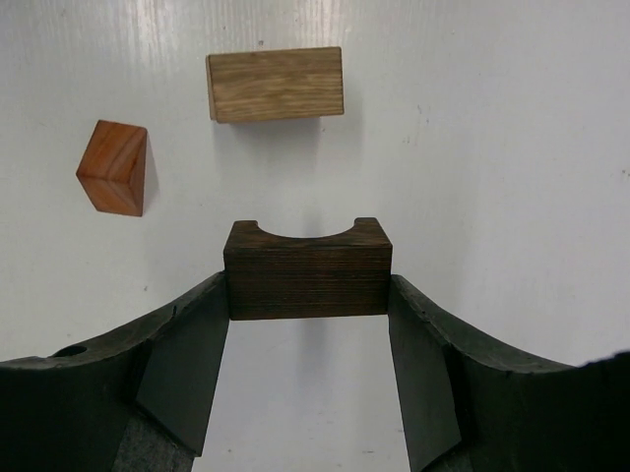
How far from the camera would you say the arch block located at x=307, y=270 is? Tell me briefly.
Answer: The arch block located at x=307, y=270 has a depth from the camera of 13.8 cm.
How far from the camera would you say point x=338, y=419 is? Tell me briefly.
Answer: Point x=338, y=419 has a depth from the camera of 33.3 cm.
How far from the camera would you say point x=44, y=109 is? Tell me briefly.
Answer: Point x=44, y=109 has a depth from the camera of 23.3 cm.
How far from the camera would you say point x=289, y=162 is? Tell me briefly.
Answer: Point x=289, y=162 has a depth from the camera of 26.0 cm.
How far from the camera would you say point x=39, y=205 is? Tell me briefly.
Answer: Point x=39, y=205 has a depth from the camera of 25.0 cm.
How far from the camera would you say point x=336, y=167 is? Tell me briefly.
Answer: Point x=336, y=167 has a depth from the camera of 26.5 cm.
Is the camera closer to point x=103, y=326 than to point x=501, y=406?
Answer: no
